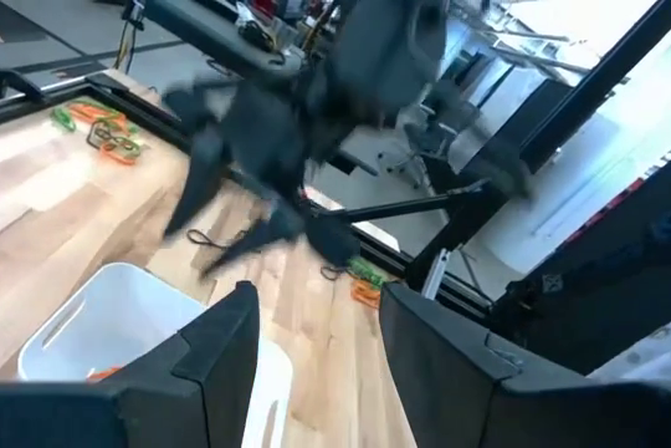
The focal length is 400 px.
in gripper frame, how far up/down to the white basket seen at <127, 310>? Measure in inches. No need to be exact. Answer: Go 6 inches down.
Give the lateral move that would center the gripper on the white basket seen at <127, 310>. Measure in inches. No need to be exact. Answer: My estimate is 6 inches to the left.
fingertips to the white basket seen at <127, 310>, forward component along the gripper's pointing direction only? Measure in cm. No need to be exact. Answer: Around 24 centimeters forward.
